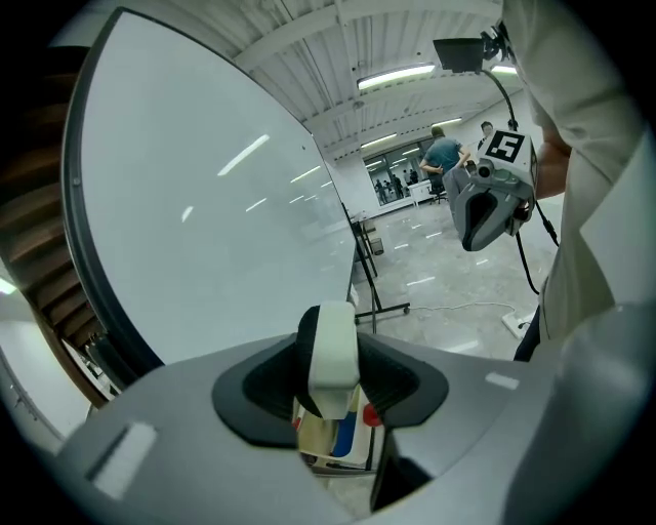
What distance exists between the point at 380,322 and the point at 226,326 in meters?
1.473

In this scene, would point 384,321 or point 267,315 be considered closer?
point 267,315

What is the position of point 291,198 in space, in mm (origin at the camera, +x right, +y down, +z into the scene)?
(-93, -163, 393)

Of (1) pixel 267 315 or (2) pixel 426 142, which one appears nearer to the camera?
(1) pixel 267 315

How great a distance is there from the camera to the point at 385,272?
213.6cm

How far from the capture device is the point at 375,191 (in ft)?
14.891

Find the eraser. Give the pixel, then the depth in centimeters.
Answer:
[333, 354], 7.9 centimeters

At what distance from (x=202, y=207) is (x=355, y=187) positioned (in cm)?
506.7

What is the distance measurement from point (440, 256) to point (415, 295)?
0.852m

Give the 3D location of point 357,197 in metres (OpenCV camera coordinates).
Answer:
(0.984, -1.972, 4.690)

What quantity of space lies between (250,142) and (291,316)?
0.374 metres

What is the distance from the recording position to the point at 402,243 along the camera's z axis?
278.5 cm

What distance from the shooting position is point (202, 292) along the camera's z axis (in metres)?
0.127

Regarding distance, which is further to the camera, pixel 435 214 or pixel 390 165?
pixel 390 165

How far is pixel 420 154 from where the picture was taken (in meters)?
3.863

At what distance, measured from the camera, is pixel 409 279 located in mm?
1763

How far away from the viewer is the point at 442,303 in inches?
47.99

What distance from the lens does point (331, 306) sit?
10.9 cm

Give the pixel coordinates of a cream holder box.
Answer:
[330, 440]
